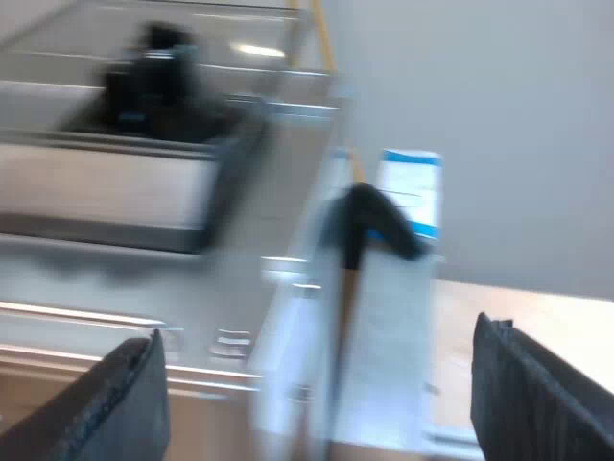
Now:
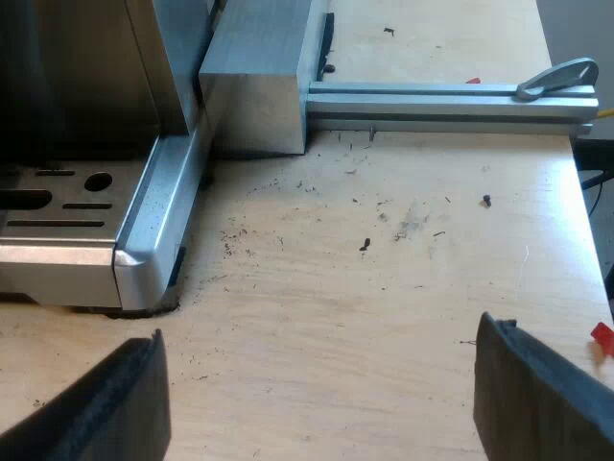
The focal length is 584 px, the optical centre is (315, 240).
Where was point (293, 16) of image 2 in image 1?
[417, 365]
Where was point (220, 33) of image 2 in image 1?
[349, 380]
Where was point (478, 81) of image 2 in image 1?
hidden
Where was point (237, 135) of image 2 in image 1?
out of view
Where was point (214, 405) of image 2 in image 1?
out of view
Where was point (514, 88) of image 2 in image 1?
out of view
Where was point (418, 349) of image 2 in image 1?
out of view
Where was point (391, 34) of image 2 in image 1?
hidden
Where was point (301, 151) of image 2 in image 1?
out of view
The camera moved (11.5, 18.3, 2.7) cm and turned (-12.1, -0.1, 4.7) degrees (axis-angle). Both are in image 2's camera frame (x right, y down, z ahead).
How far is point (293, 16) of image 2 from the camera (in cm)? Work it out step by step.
Same point in image 1: (417, 365)
Lens distortion: small
Without the rotation = (417, 365) rotated by (12.1, 0.1, -4.7) degrees = (421, 231)
Shift in y = 231 − 16 = 215 px
Pixels from centre = 231 − 240 = -9 px
Depth = (focal length × move down − pixels from centre × move ahead) / shift = (584 × 18.3 − (-9) × 2.7) / 215 = (10687.2 − (-24.3)) / 215 = 10711.5 / 215 = 49.8 cm
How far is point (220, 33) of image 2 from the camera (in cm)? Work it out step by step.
Same point in image 1: (349, 380)
Lens distortion: small
Without the rotation = (349, 380) rotated by (12.1, 0.1, -4.7) degrees = (355, 251)
Shift in y = 251 − 33 = 218 px
Pixels from centre = 251 − 240 = 11 px
Depth = (focal length × move down − pixels from centre × move ahead) / shift = (584 × 18.3 − 11 × 2.7) / 218 = (10687.2 − 29.7) / 218 = 10657.5 / 218 = 48.9 cm
